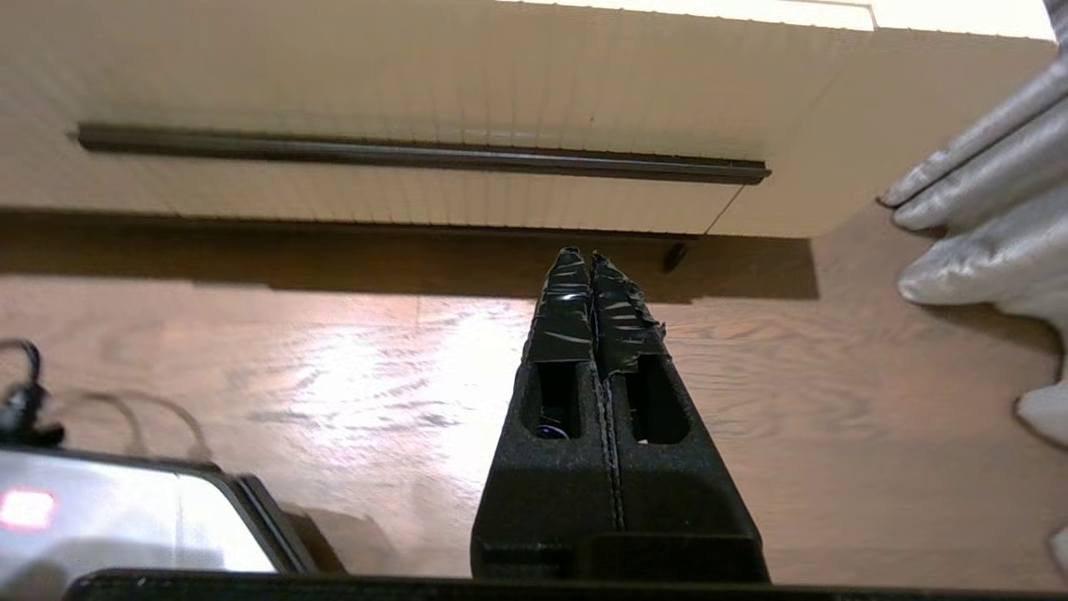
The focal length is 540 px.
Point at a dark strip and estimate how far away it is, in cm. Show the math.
Location: (417, 156)
Endpoints: (74, 137), (768, 174)
Size in the image = √((768 - 74)² + (174 - 137)²) = 695 px
Real size ≈ 59.3 cm
Depth = focal length · real size / size in the image = 540 · 59.3 / 695 = 46.1 cm
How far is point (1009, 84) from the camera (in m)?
0.394
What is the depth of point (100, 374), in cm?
65.4
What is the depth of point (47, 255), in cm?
69.6
